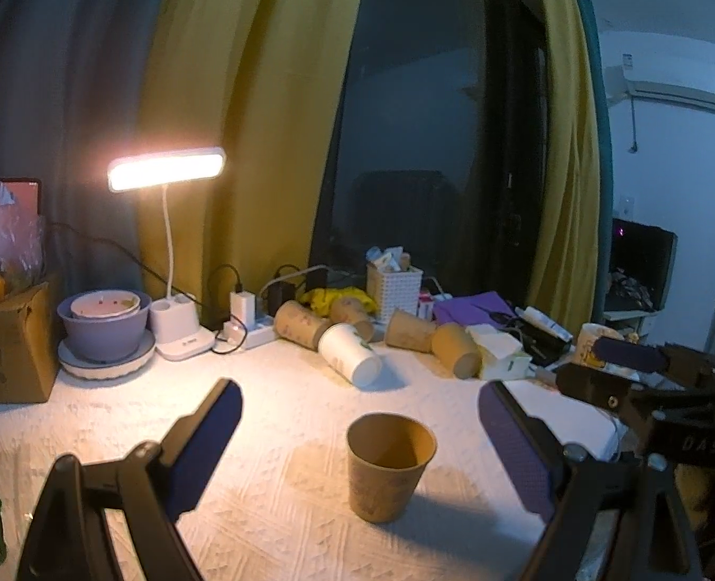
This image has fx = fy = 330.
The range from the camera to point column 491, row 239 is 120.2 cm.
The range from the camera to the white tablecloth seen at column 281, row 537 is 20.1 cm.
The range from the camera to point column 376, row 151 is 79.2 cm.
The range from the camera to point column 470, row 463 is 30.6 cm.
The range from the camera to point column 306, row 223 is 62.8 cm.
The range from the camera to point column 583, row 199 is 100.3 cm.
